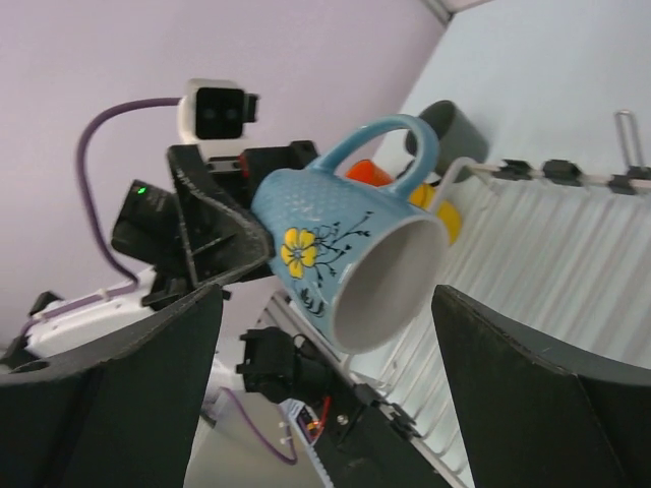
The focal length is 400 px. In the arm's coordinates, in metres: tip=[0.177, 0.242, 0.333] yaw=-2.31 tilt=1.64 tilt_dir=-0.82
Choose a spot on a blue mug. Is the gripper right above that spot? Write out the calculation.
Blue mug: pixel (358, 258)
Going straight down, the gripper lands at: (648, 463)
Error right in the picture ≈ 0.005 m (measured in the arm's xy plane; from this camera angle, the point appears left of the landing spot)
Error up in the picture ≈ 0.023 m
Picture right, in the arm's axes = (cos(yaw), sin(yaw)) = (cos(-2.31), sin(-2.31)) = (-0.674, -0.739)
Picture up, in the arm's axes = (-sin(yaw), cos(yaw)) = (0.739, -0.674)
Move = error right · picture right + error up · picture up = 0.005 · (-0.674, -0.739) + 0.023 · (0.739, -0.674) = (0.014, -0.019) m
New position = tip + move = (0.177, 0.242) + (0.014, -0.019) = (0.191, 0.223) m
Distance to move = √(0.014² + (-0.019)²) = 0.024 m
Lined up (within 0.02 m)? 0.024 ≥ 0.02, so no
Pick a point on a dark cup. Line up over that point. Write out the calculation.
Dark cup: pixel (460, 137)
Going straight down, the gripper lands at: (648, 463)
Error right in the picture ≈ -0.002 m
Error up in the picture ≈ 0.381 m
Picture right, in the arm's axes = (cos(yaw), sin(yaw)) = (cos(-2.31), sin(-2.31)) = (-0.674, -0.739)
Picture up, in the arm's axes = (-sin(yaw), cos(yaw)) = (0.739, -0.674)
Move = error right · picture right + error up · picture up = -0.002 · (-0.674, -0.739) + 0.381 · (0.739, -0.674) = (0.283, -0.255) m
New position = tip + move = (0.177, 0.242) + (0.283, -0.255) = (0.460, -0.013) m
Distance to move = √(0.283² + (-0.255)²) = 0.381 m
Lined up before moving (within 0.02 m)? 0.381 ≥ 0.02, so no
